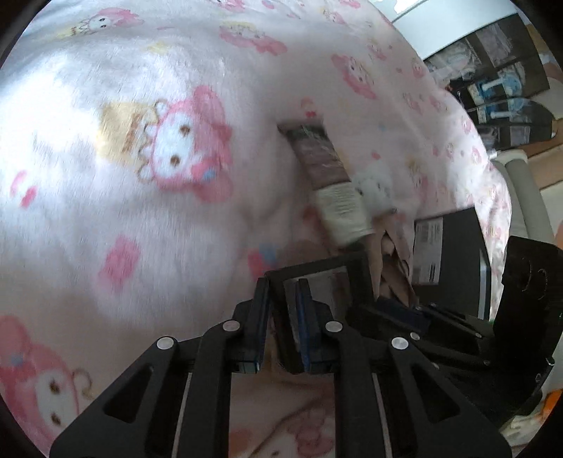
How far apart are the point at (312,109) and the point at (383,120) in real space, point to point? Answer in millimeters. Answer: roughly 139 millimeters
Please tell me the depth of the point at (257,214) as seen from the camera. Answer in millimeters. Answer: Roughly 141 millimeters from the viewpoint.
How far is the point at (257,214) from the point at (173,101)? Answer in millimeters. Answer: Roughly 93 millimeters in a straight line.
camera to the point at (383,120) distance pls
Answer in millimeters. Answer: Estimated at 254 millimeters.
Can you tell how far the point at (251,233) is from the camera? Answer in millimeters. Answer: Somewhere near 136 millimeters.
How far does the point at (312,109) lie from the point of view of this shot? Answer in millimeters. Answer: I'd say 187 millimeters.
Judge whether the point at (157,277) lies more than 220 millimeters away from the camera. Yes or no? Answer: No.
